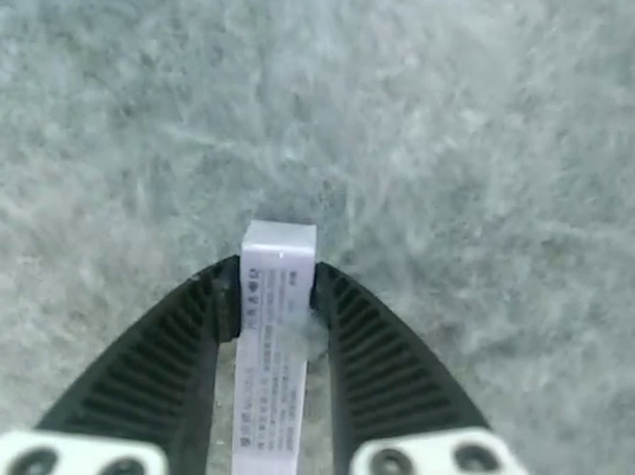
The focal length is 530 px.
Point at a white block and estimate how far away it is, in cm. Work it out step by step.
Pixel: (273, 316)
Edge pixels: (237, 346), (306, 349)
Apparent span = √((306 - 237)² + (349 - 346)²) = 69 px
Actual span ≈ 1.6 cm
Distance from the camera = focal length × actual span / apparent span = 530 × 1.6 / 69 = 12.3 cm
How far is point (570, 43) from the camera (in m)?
0.120
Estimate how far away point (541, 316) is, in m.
0.135
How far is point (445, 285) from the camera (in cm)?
13.4
